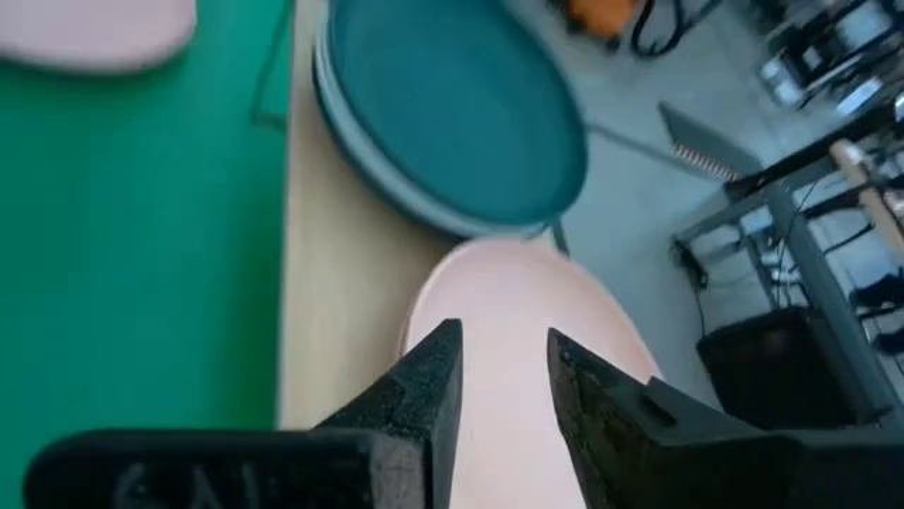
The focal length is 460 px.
How much lateral travel brings the tool tip in line with the teal plate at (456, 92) in metres? A rough figure will do. Reply in plain English.
Best guess: 0.01 meters left.
distance camera the teal plate
Use metres. A rough figure will do. Reply in plain English.
About 0.29 meters from the camera.
Identify whether the end effector should move up or down in the wrist image to point at the teal plate. Reply in plain English.
Up in the wrist-cam view.
